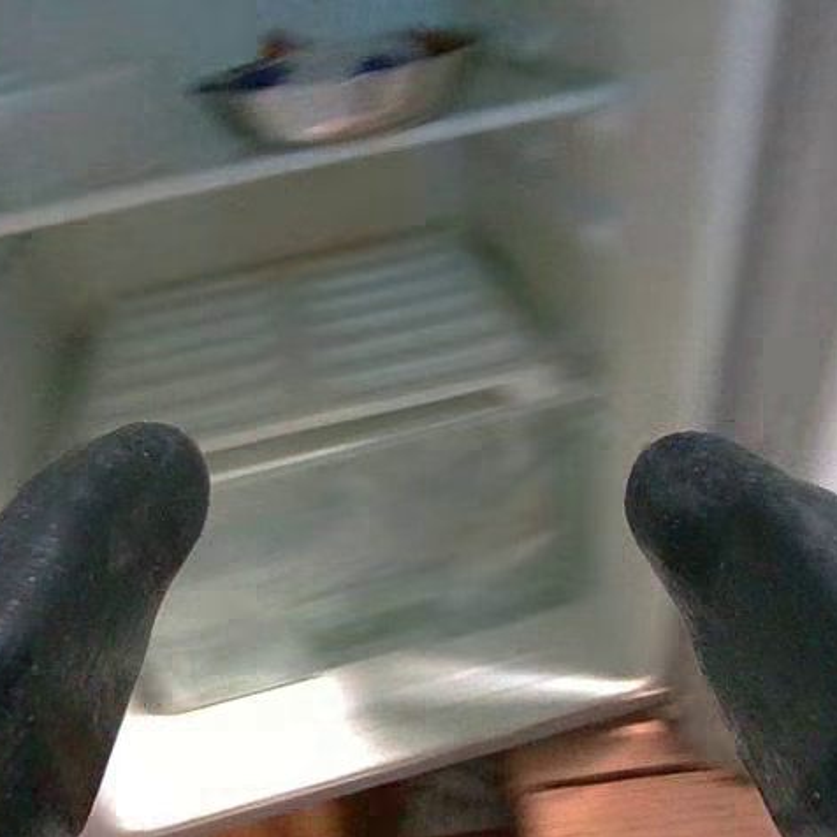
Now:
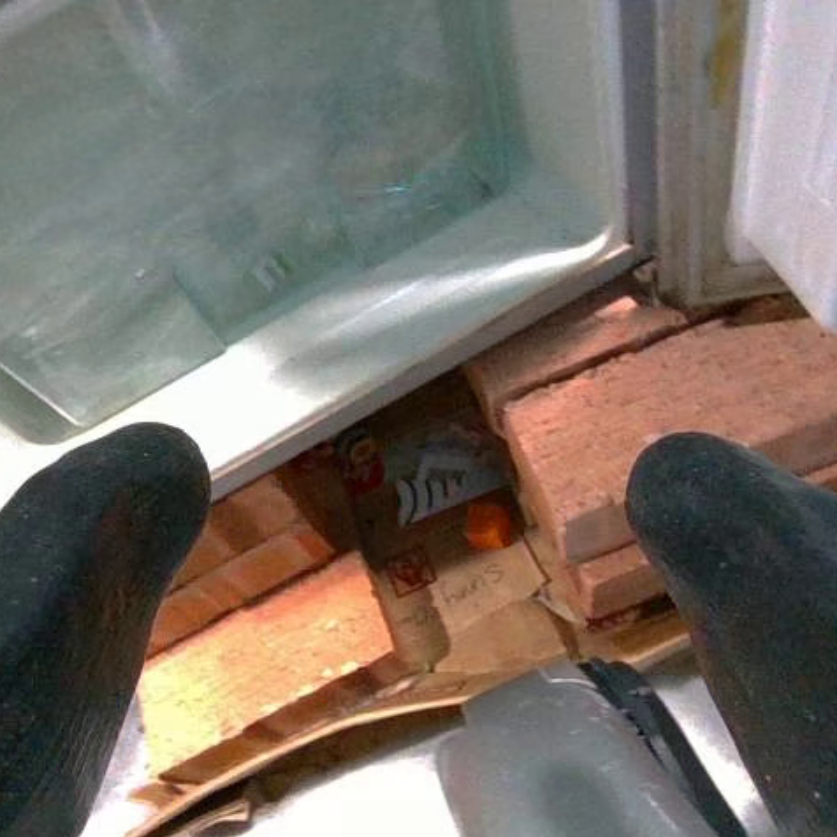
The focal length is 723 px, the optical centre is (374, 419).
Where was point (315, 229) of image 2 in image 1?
[415, 605]
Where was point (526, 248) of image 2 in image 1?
[576, 666]
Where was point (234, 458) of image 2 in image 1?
[305, 784]
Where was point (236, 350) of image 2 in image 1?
[323, 680]
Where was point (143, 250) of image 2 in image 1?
[284, 600]
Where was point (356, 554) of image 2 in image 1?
out of view
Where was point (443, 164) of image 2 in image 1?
[525, 579]
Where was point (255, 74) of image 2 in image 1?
[411, 513]
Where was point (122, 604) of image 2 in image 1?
on the gripper
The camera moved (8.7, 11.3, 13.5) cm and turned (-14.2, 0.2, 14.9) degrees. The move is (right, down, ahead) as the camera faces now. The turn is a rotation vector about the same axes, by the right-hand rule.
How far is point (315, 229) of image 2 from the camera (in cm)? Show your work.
Same point in image 1: (415, 605)
Lens distortion: small
Corrected for the turn = (415, 605) rotated by (14.2, -0.2, -14.9) degrees = (434, 408)
Shift in y = 408 − 229 = 179 px
Pixels from centre = 408 − 419 = -11 px
Depth = (focal length × move down − pixels from centre × move ahead) / shift = (723 × 11.3 − (-11) × 13.5) / 179 = (8169.9 − (-148.5)) / 179 = 8318.4 / 179 = 46.5 cm
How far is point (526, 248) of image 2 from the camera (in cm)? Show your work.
Same point in image 1: (576, 666)
Lens distortion: small
Corrected for the turn = (576, 666) rotated by (14.2, -0.2, -14.9) degrees = (597, 424)
Shift in y = 424 − 248 = 176 px
Pixels from centre = 424 − 419 = 5 px
Depth = (focal length × move down − pixels from centre × move ahead) / shift = (723 × 11.3 − 5 × 13.5) / 176 = (8169.9 − 67.5) / 176 = 8102.4 / 176 = 46.0 cm
